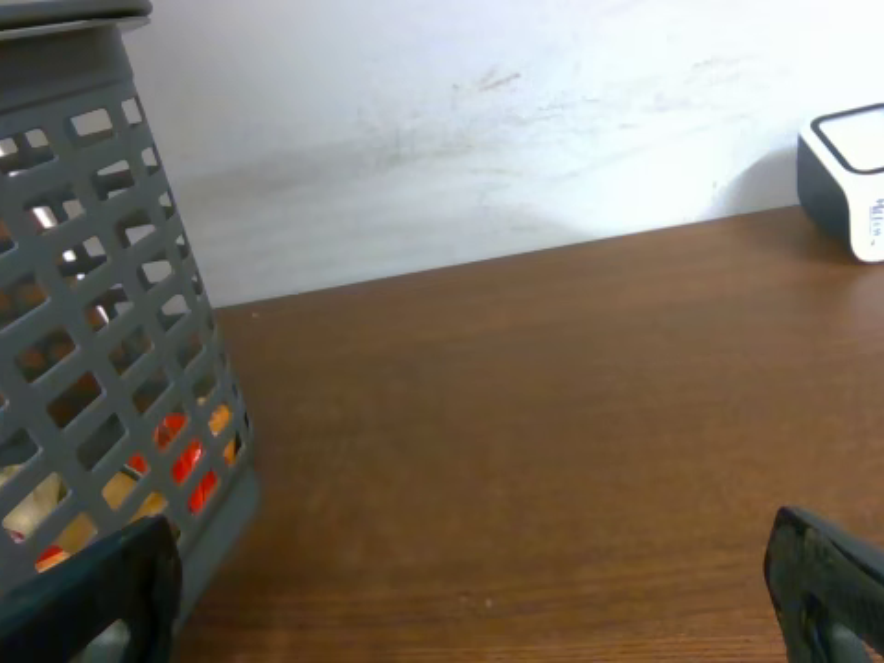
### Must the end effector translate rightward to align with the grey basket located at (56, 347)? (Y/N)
N

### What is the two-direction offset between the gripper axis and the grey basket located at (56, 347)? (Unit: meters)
0.182 left / 0.046 down

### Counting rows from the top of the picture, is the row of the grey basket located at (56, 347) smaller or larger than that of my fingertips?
smaller

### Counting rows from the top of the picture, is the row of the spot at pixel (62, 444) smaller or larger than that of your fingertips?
smaller

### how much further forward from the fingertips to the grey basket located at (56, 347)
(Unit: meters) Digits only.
0.156

